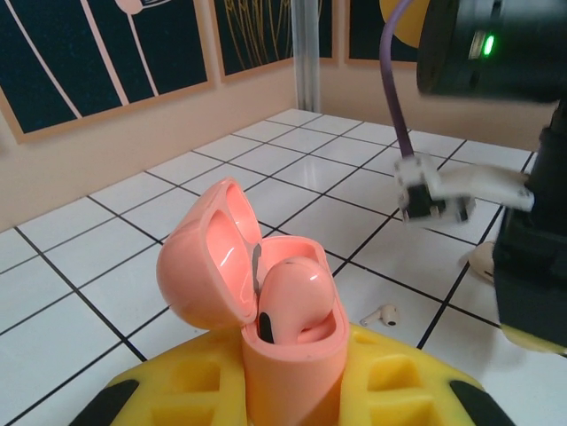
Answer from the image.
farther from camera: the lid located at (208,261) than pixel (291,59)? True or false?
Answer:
False.
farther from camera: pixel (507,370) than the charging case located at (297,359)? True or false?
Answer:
True.
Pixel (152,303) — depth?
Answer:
33.5 cm.
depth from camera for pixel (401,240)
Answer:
38.8 cm.
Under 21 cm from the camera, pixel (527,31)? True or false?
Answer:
True.
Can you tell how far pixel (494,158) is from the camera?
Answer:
53.9 cm.
